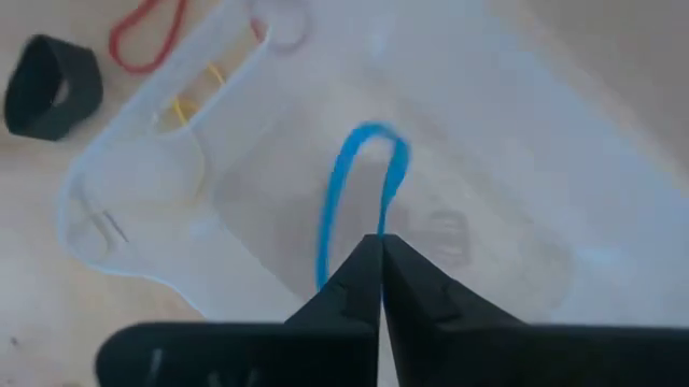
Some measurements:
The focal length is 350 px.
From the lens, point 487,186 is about seventeen centimetres away.
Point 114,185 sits eighteen centimetres from the camera.
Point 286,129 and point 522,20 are twelve centimetres apart.
